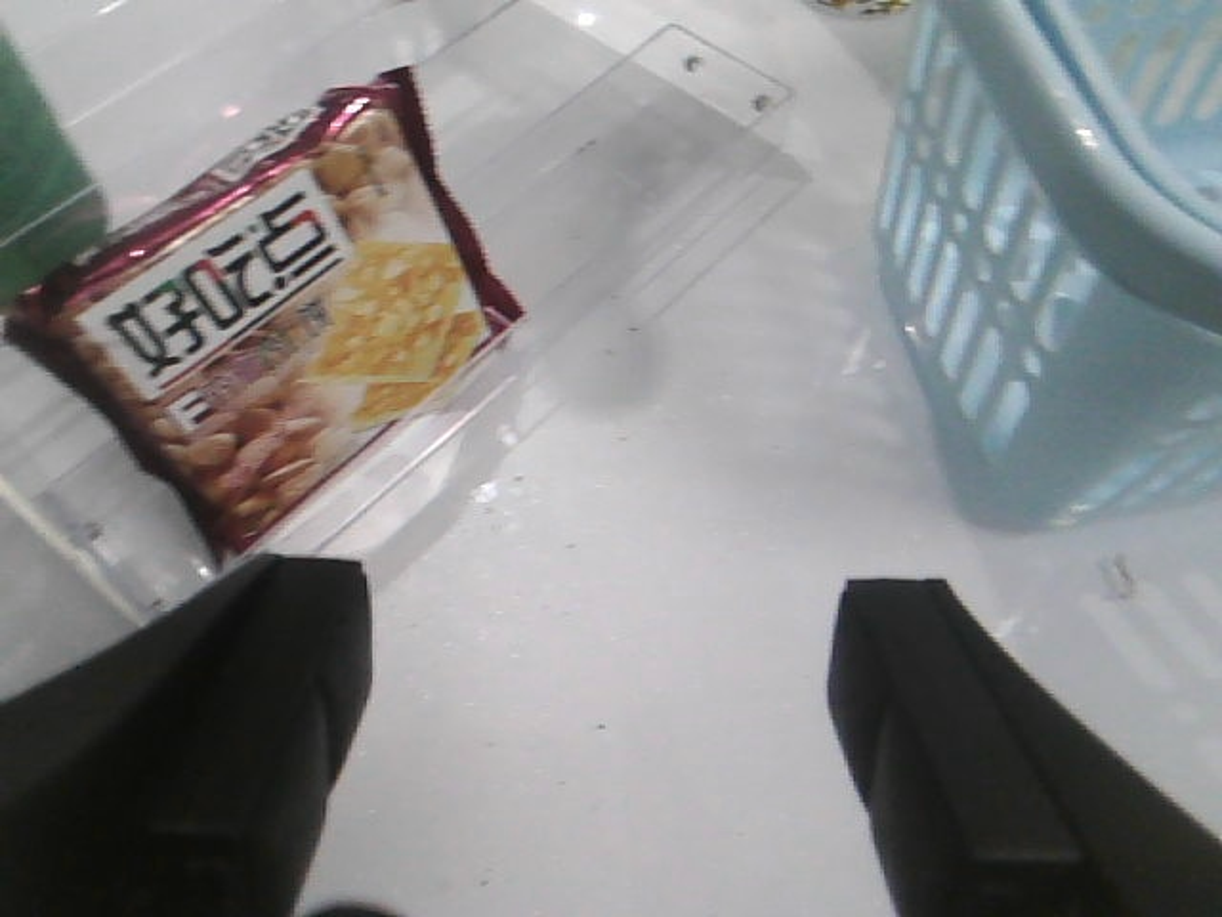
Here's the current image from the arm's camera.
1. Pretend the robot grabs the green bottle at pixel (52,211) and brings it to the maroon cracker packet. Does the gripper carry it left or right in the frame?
right
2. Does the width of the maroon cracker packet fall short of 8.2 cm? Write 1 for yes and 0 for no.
0
